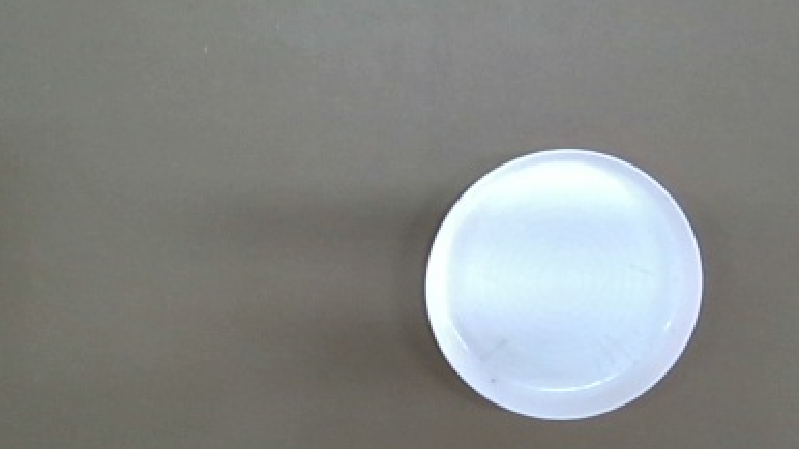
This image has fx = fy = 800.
Depth to the white plate, please. I need it in inches. Answer in JSON. -> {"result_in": 21.6}
Can the hand, opened 10 inches, get around the white plate? Answer in JSON. -> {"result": true}
